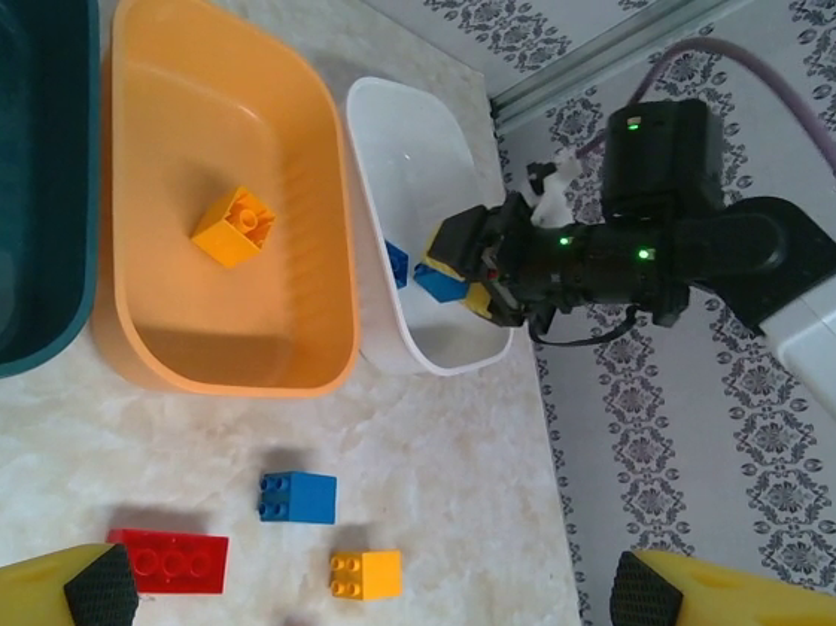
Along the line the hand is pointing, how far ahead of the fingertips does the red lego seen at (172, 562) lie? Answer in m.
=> 0.169
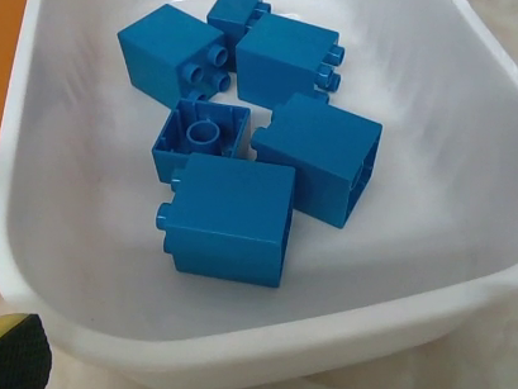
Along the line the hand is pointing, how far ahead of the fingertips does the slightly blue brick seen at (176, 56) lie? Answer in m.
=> 0.145
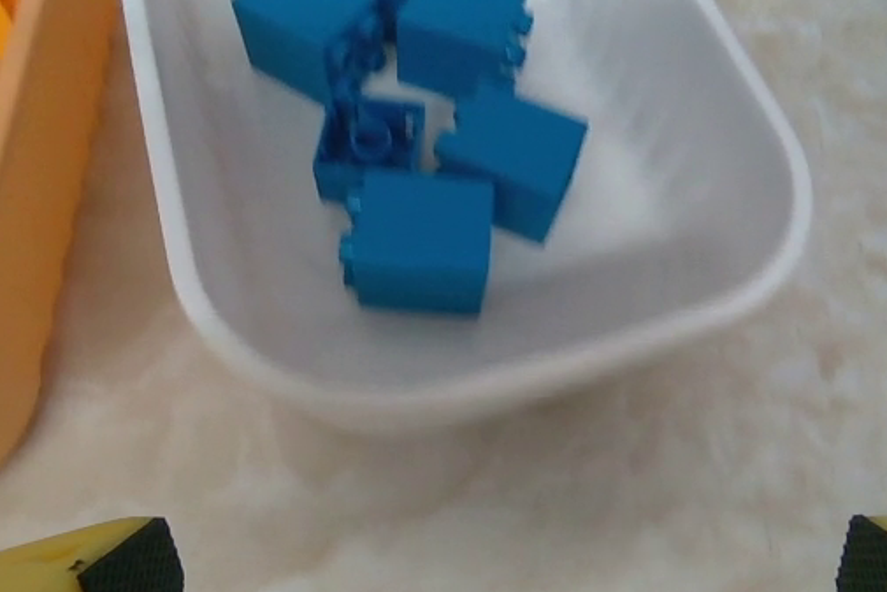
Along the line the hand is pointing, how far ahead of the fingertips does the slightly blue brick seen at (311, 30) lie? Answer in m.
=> 0.176
